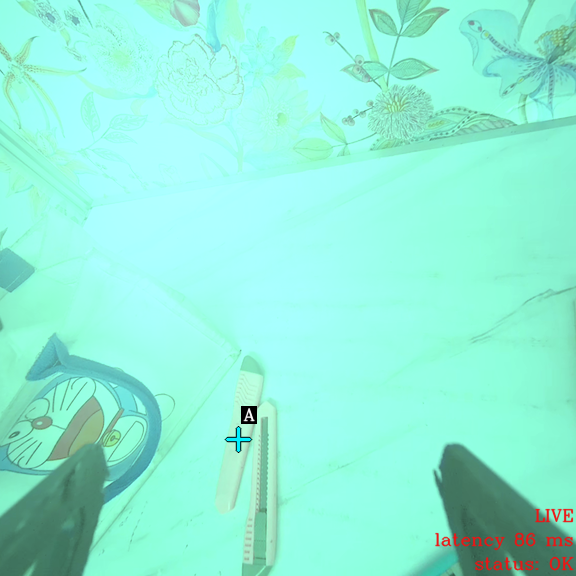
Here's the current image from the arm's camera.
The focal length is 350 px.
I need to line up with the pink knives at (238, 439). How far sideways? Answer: 3.8 centimeters left
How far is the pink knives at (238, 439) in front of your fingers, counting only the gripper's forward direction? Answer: 21.2 centimeters
